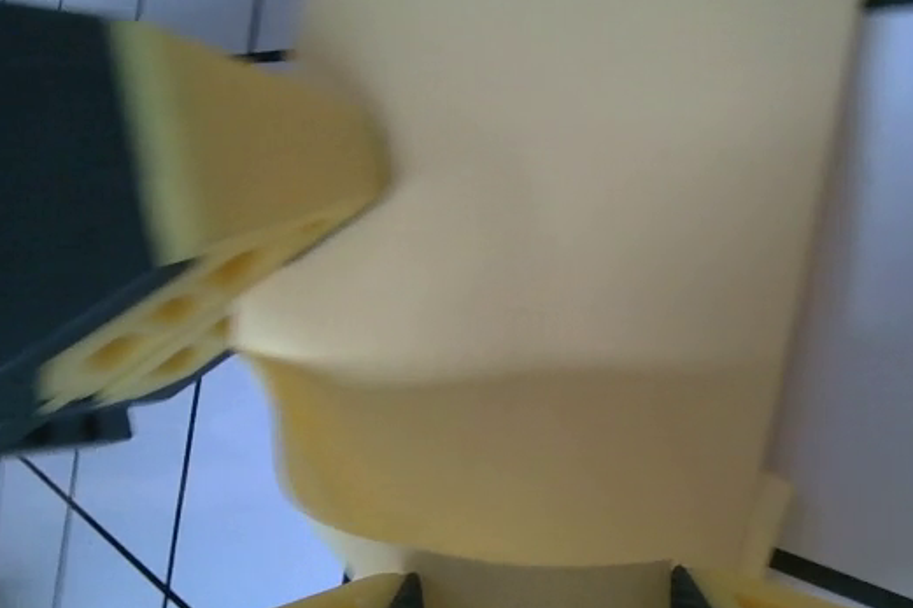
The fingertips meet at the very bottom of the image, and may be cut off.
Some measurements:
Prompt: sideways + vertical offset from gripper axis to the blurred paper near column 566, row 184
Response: It's 4 millimeters to the right and 43 millimeters up.

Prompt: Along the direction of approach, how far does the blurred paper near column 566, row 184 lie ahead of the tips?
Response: The blurred paper near column 566, row 184: 58 millimeters.

